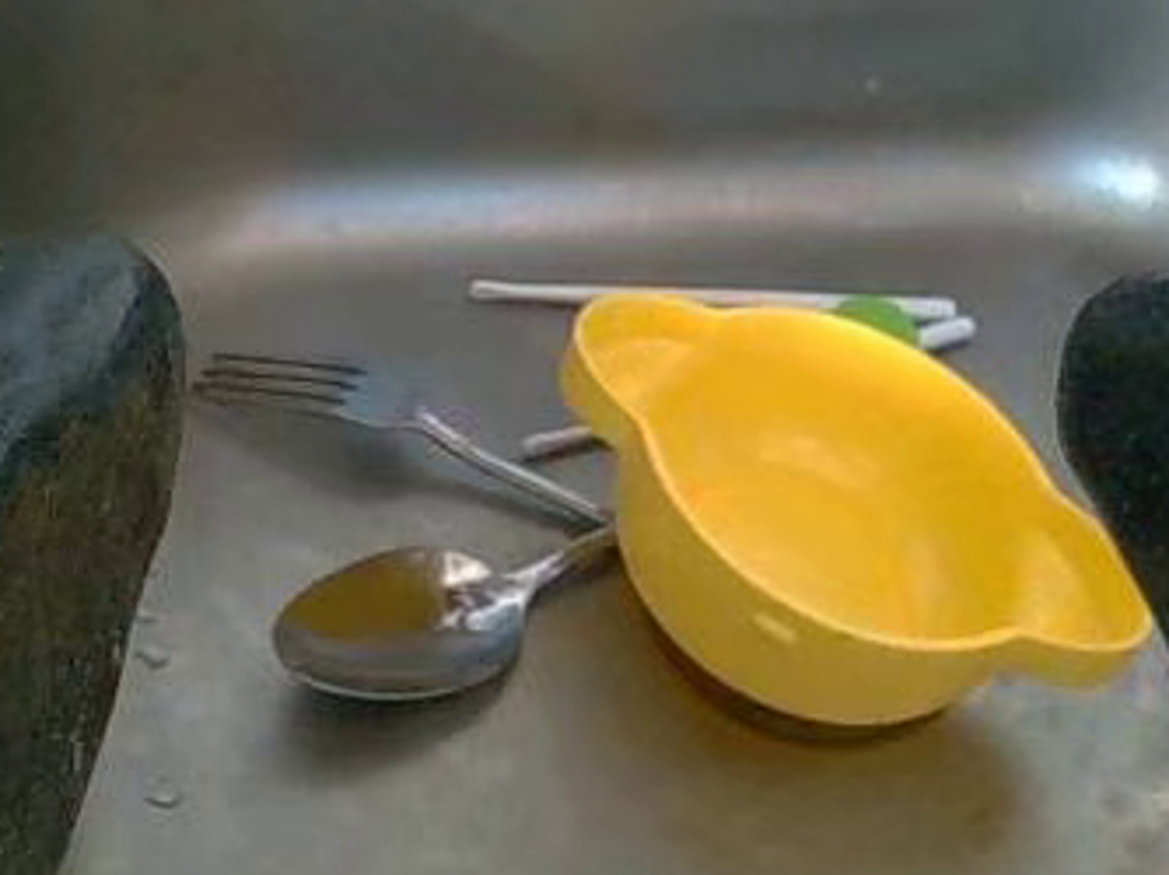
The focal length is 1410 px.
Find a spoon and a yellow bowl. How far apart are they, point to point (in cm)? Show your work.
Spoon: pixel (414, 621), depth ≈ 31.9 cm
Yellow bowl: pixel (859, 551), depth ≈ 34.4 cm
Offset in the image plane ≈ 10.7 cm
Depth offset = 34.4 - 31.9 = 2.5 cm
Straight-line distance = √(offset in the image plane² + depth offset²) = √(10.7² + 2.5²) = 11.0 cm
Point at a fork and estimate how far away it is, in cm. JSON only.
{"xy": [344, 393], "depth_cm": 37.8}
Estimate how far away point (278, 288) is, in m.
0.396
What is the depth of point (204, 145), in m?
0.376
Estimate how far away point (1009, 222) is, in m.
0.460
